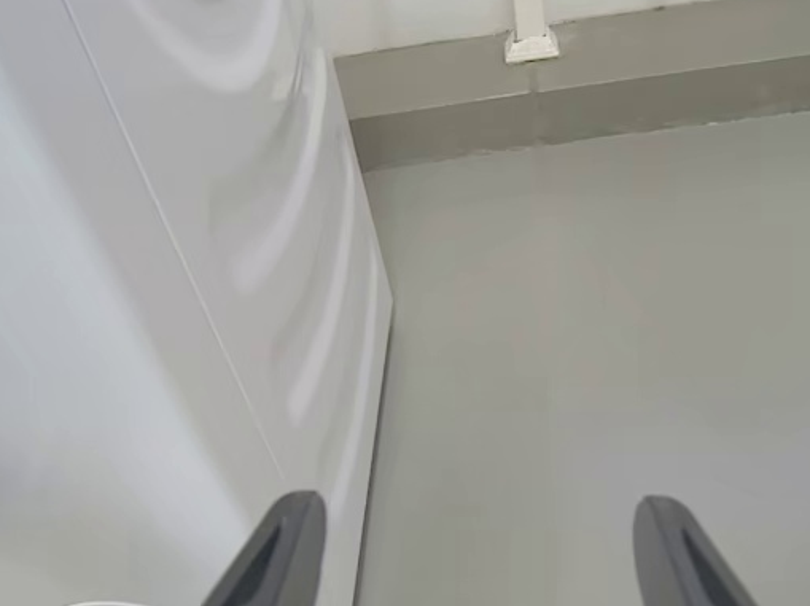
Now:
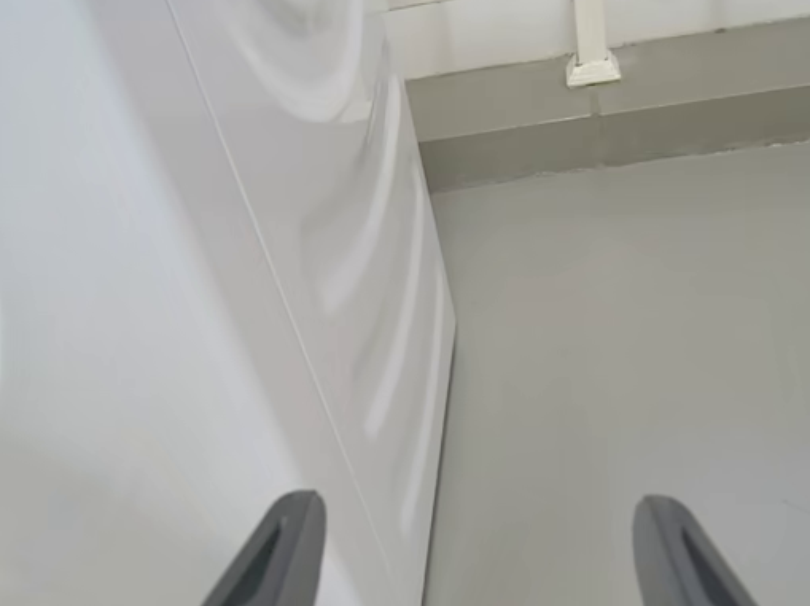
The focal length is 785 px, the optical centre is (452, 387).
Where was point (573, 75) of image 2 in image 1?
[511, 52]
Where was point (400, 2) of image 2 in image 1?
out of view
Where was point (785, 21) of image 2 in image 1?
out of view
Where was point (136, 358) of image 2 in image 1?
[27, 339]
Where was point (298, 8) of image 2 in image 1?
out of view
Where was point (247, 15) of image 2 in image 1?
out of view
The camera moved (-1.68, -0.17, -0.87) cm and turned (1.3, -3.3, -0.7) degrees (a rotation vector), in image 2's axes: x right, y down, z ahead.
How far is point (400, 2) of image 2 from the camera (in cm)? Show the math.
Same point in image 1: out of view, so can't triangulate
Depth by eye: about 95.7 cm
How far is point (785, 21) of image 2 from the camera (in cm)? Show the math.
Same point in image 1: out of view, so can't triangulate
Depth by eye: about 106.9 cm
